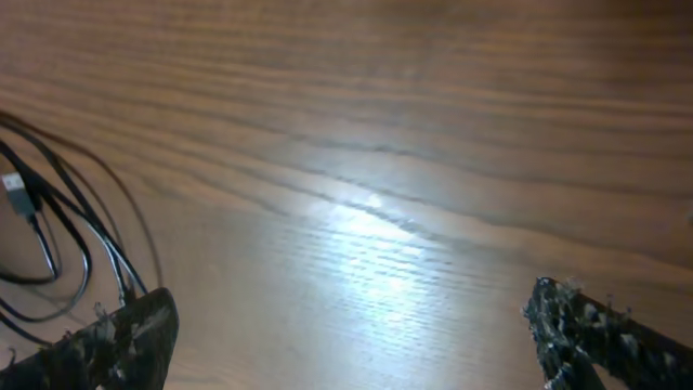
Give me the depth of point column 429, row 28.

6.4 in

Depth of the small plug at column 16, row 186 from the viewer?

11.1 in

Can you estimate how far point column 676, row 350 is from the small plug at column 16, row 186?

15.5 in

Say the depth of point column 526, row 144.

6.6 in

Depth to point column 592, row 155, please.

6.4 in

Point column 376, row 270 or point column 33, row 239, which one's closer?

Point column 376, row 270

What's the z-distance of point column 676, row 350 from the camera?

2.4 in

